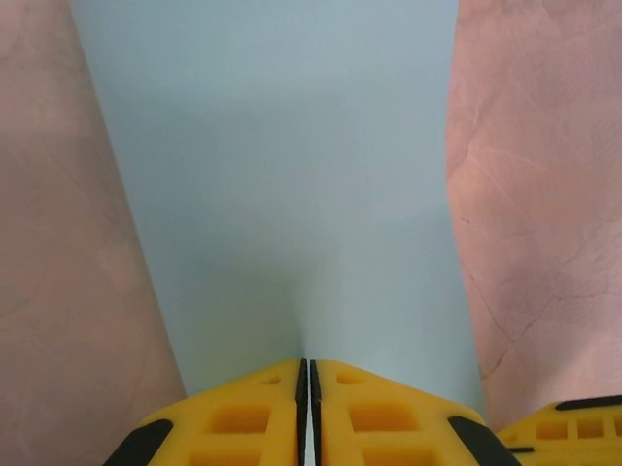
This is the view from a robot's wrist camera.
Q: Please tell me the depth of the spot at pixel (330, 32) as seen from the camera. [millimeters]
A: 92 millimeters
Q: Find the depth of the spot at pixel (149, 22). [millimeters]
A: 70 millimeters
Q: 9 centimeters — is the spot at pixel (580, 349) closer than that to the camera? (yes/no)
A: No
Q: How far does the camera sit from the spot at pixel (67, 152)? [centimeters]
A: 6.5 centimeters
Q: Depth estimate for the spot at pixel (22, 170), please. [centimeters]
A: 6.1 centimeters
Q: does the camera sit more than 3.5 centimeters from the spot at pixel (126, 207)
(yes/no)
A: Yes
